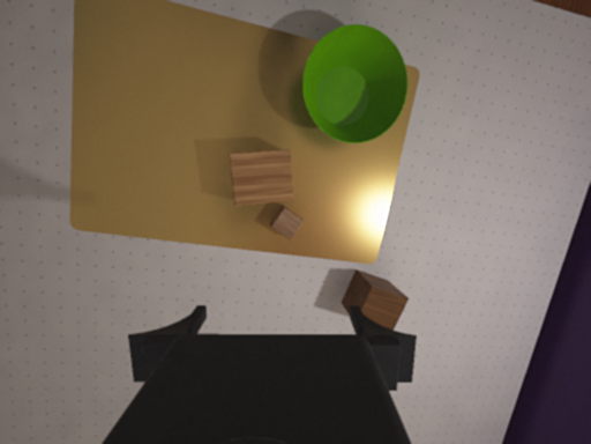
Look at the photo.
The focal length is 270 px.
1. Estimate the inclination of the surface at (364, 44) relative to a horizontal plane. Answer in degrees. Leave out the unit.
63
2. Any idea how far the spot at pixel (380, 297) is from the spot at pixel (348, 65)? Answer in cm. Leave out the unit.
27.5
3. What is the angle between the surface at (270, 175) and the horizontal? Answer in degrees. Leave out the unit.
0
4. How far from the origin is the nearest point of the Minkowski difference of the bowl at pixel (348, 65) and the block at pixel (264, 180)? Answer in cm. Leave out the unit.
3.7
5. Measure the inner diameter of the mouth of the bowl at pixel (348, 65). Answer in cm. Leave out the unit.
11.1
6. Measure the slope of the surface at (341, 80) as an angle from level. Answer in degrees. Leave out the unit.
0
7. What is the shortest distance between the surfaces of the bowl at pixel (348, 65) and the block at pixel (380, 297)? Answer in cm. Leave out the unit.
16.5
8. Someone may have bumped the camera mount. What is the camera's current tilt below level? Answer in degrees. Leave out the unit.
75
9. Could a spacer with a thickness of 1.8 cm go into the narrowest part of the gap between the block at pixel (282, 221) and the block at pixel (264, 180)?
no
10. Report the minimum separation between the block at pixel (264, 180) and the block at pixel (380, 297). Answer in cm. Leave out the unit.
13.8
